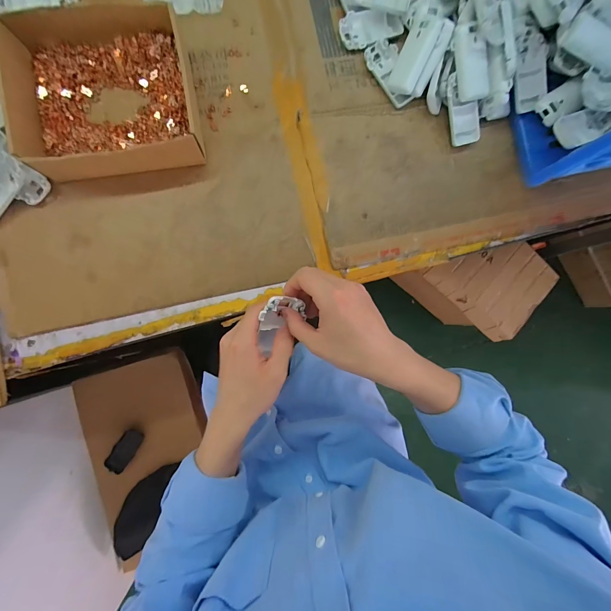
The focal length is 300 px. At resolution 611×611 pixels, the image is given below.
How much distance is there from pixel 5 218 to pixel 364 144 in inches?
19.92

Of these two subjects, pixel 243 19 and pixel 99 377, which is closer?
pixel 243 19

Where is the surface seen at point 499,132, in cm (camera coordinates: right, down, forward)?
(29.8, -26.6, 46.7)

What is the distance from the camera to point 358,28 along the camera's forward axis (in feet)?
1.465

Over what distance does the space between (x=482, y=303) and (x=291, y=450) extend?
0.768 meters

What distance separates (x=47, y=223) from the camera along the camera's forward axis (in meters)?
0.417

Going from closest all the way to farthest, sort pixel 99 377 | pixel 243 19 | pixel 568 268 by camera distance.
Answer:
pixel 243 19 < pixel 99 377 < pixel 568 268

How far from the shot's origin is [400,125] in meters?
0.458

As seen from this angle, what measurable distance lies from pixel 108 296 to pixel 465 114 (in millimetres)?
575

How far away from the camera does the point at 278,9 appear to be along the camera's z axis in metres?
0.442

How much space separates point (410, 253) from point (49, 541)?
87.6cm

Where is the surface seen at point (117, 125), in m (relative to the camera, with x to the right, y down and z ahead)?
(-0.258, -0.248, 0.419)

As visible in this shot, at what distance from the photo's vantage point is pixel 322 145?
44.4 centimetres

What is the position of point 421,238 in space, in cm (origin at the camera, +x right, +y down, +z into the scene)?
(17.4, -10.1, 45.8)

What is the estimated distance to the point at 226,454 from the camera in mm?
319

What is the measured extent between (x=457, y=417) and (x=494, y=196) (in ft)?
1.142

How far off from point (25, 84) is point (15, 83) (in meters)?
0.016

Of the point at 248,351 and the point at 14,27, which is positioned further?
the point at 14,27

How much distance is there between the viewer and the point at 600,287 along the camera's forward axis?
112.9 cm

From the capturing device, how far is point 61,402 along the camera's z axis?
68.7 cm

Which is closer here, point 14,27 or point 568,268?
point 14,27

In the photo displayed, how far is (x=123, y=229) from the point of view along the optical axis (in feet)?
1.385

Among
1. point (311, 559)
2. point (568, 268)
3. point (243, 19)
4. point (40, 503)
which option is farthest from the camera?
point (568, 268)
